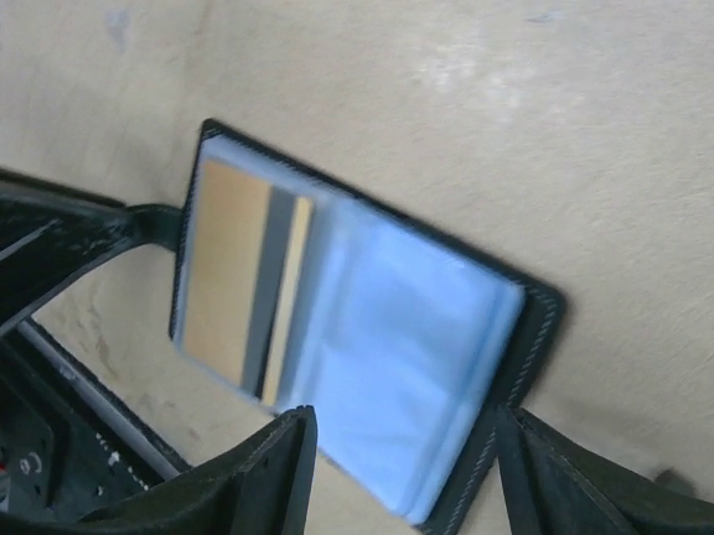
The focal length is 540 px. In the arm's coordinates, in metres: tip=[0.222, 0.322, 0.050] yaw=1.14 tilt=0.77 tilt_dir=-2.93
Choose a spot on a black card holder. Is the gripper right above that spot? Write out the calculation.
Black card holder: at (537, 327)
Where the gripper would land: (454, 368)
Gap right in the picture ≈ 0.026 m
Gap up in the picture ≈ 0.017 m
Picture right, in the arm's axes = (cos(yaw), sin(yaw)) = (cos(1.14), sin(1.14)) = (0.418, 0.909)
Picture up, in the arm's axes = (-sin(yaw), cos(yaw)) = (-0.909, 0.418)
Move = gap right × picture right + gap up × picture up = 0.026 × (0.418, 0.909) + 0.017 × (-0.909, 0.418) = (-0.005, 0.031) m
Goal = tip + move = (0.222, 0.322) + (-0.005, 0.031) = (0.217, 0.353) m
Distance to move = √((-0.005)² + 0.031²) = 0.031 m
Lined up (within 0.02 m)? 0.031 ≥ 0.02, so no
